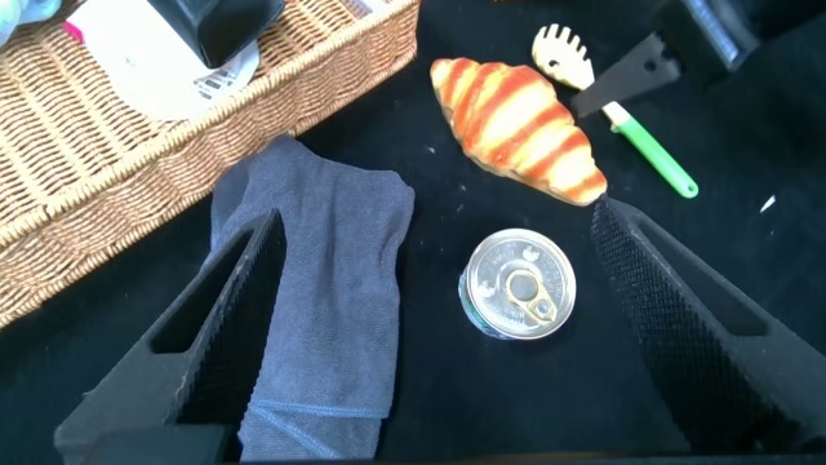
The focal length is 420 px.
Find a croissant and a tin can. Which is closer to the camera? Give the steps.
Croissant: at (520, 137), depth ≈ 28.3 cm
Tin can: at (518, 282), depth ≈ 24.9 cm
Depths: 24.9 < 28.3
Closer to the camera: tin can
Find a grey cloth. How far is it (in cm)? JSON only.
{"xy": [323, 394], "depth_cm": 23.8}
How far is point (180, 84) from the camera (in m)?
0.287
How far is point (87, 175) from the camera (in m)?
0.275
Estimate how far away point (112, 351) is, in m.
0.247
